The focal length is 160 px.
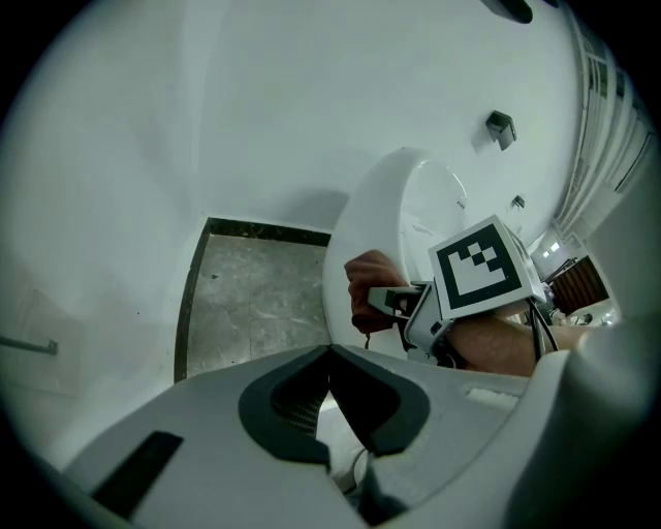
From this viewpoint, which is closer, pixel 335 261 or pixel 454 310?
pixel 454 310

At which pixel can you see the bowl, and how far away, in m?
(398, 222), 0.274 m

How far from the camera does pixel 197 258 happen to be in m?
0.464

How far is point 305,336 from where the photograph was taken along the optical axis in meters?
0.526

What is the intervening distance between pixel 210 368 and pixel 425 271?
1.960 ft

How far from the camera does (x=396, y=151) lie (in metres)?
0.333

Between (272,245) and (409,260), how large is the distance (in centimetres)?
63.1

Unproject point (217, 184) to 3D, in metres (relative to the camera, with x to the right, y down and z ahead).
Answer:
(-0.416, -0.301, 0.458)

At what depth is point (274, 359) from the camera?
82 millimetres

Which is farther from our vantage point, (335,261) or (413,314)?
(335,261)

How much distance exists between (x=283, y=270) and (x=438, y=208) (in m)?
0.620

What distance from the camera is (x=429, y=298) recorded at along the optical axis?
0.114 meters

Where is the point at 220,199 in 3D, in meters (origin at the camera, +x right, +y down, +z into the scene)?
(-0.430, -0.260, 0.507)

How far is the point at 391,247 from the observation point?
0.279 metres

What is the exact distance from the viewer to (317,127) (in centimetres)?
40.9

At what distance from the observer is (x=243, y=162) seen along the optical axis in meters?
0.435

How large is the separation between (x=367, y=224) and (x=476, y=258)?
0.904 ft

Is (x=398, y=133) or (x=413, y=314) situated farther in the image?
(x=398, y=133)
